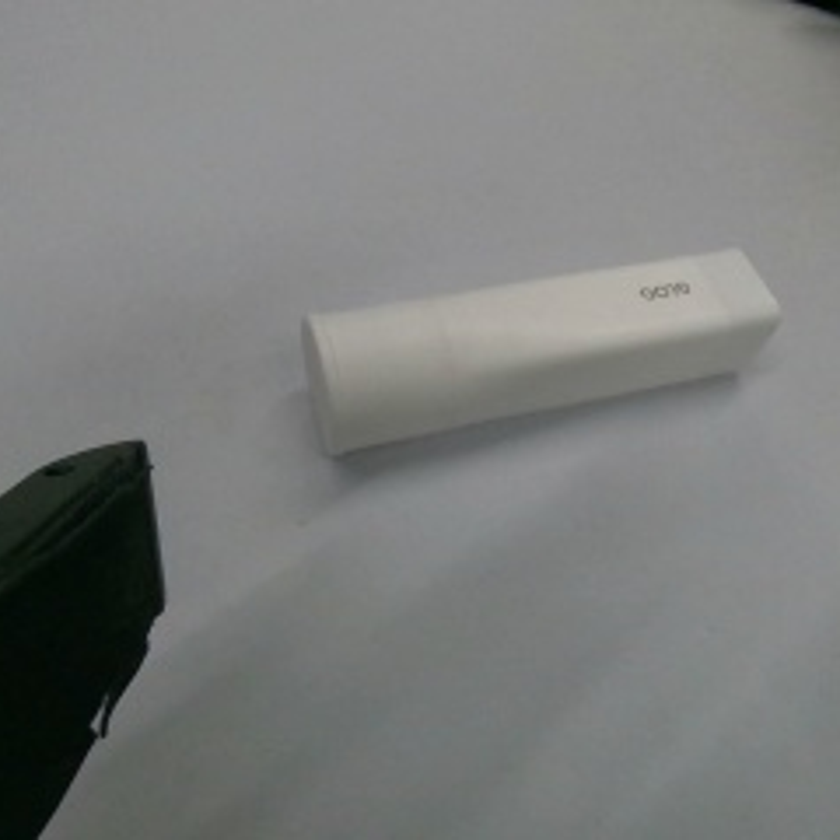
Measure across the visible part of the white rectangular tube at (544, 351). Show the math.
True size ≈ 2.3 cm
Endpoints: (530, 283), (555, 406)
Size in the image = √((555 - 530)² + (406 - 283)²) = 126 px
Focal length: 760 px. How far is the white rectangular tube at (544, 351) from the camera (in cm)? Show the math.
Distance from the camera = focal length × true size / size in the image = 760 × 2.3 / 126 = 13.9 cm
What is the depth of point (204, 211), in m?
0.172
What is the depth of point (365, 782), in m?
0.114
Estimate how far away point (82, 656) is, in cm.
7.4
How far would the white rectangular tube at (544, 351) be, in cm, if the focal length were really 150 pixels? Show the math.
Distance from the camera = focal length × true size / size in the image = 150 × 2.3 / 126 = 2.7 cm
